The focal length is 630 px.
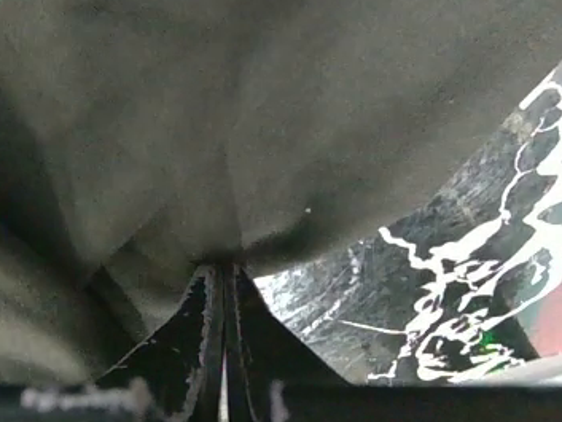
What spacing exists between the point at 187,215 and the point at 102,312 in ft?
0.09

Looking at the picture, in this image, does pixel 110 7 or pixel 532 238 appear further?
pixel 532 238

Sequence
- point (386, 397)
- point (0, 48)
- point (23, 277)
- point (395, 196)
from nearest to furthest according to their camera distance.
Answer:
point (386, 397) → point (0, 48) → point (23, 277) → point (395, 196)

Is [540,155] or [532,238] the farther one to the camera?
[532,238]

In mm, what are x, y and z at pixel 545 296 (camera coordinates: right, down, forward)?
(83, 27, 204)

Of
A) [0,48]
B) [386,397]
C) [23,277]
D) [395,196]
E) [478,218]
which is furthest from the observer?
[478,218]

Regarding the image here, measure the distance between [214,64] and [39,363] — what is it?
7.1 centimetres

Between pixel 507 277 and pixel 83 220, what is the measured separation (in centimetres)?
12.7

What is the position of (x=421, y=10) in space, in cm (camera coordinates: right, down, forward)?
(2.4, -3.4, 10.7)

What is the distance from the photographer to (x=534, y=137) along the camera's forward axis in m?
0.15

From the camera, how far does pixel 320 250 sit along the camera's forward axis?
0.473ft

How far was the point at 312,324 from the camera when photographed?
7.10 inches

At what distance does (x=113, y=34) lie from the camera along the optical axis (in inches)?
3.80

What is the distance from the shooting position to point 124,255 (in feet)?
0.43

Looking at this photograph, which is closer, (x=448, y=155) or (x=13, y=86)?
(x=13, y=86)

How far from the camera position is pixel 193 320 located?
105 mm

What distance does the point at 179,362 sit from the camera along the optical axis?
0.09m

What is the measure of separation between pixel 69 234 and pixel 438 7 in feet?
0.26

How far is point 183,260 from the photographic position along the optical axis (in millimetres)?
135

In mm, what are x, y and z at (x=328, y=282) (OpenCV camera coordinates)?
(12, 19, 167)

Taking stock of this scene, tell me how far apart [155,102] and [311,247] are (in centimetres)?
5.3

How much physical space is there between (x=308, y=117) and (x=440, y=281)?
8.3cm

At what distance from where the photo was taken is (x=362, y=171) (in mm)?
130
